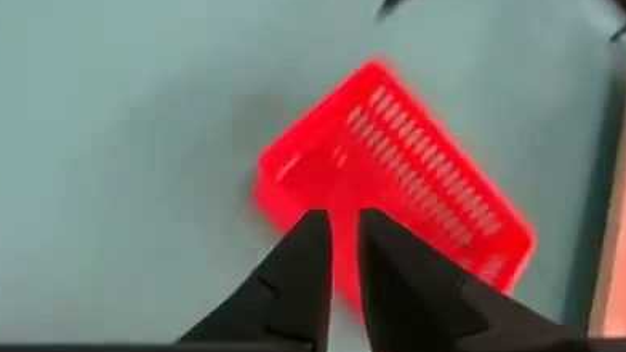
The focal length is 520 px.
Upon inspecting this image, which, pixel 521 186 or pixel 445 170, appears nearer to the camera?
pixel 445 170

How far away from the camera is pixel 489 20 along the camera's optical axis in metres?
0.462

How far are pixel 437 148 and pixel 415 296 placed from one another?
0.856 ft

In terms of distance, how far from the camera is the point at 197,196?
0.968ft

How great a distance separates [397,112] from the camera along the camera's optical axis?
0.318 metres

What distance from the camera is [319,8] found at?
37.9cm

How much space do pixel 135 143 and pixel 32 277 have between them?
0.281 feet

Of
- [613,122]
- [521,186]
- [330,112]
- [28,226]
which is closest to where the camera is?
[28,226]

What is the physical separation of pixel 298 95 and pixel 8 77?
16.9cm

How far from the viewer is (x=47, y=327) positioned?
24.3 centimetres

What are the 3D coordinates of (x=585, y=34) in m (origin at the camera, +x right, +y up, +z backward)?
(0.277, 0.144, -0.526)

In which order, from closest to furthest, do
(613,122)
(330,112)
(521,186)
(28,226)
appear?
(28,226) → (330,112) → (521,186) → (613,122)

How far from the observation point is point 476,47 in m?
0.443

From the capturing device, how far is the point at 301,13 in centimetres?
37.0

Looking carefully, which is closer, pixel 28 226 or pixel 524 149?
pixel 28 226

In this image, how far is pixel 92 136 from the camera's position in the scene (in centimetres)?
27.9

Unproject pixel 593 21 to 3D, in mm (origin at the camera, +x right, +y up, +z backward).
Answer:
(293, 162, -540)

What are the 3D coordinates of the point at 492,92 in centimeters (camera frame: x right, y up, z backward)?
(14.9, 7.0, -43.4)

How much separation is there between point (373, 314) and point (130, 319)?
0.200 meters

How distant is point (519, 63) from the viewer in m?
0.463

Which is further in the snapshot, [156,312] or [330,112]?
[330,112]

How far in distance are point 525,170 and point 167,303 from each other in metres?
0.297

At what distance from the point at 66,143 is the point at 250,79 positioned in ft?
0.388
